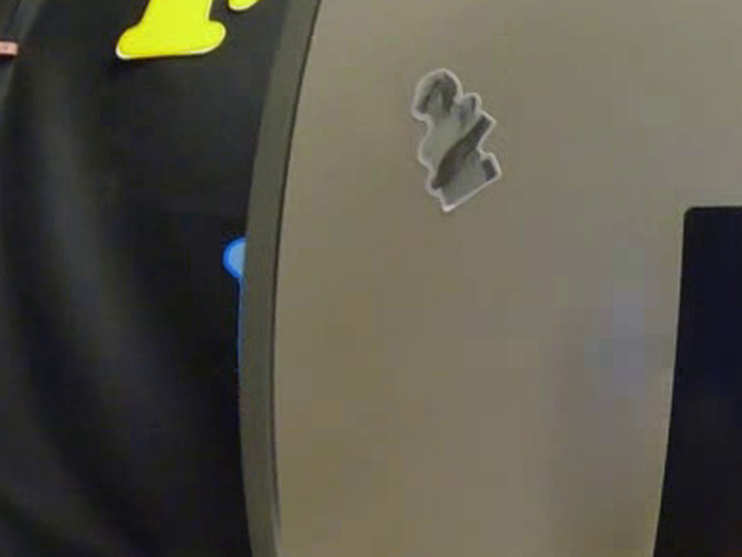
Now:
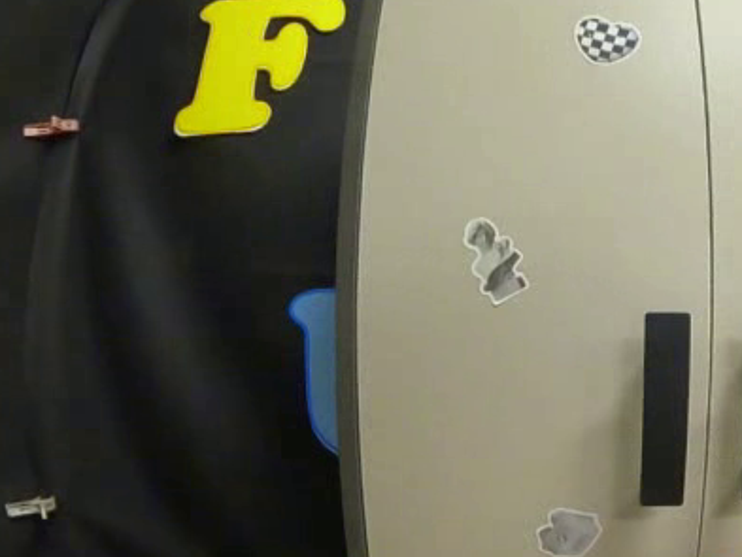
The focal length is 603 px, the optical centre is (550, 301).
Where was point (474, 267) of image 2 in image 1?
[422, 150]
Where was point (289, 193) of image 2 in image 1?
[236, 124]
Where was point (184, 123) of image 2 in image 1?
[128, 44]
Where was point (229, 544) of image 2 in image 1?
[147, 533]
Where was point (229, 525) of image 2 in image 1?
[147, 511]
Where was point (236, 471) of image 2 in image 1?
[155, 448]
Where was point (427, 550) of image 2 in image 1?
out of view
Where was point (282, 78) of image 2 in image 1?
out of view
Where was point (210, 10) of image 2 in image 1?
out of view
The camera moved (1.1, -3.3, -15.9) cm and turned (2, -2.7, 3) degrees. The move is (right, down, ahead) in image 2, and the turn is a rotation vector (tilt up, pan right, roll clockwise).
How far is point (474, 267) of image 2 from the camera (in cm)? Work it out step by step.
Same point in image 1: (422, 150)
Lens distortion: too large to triangulate
Depth by eye ≈ 40.6 cm
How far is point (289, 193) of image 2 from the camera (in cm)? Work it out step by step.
Same point in image 1: (236, 124)
Lens distortion: too large to triangulate
Depth by eye ≈ 94.6 cm
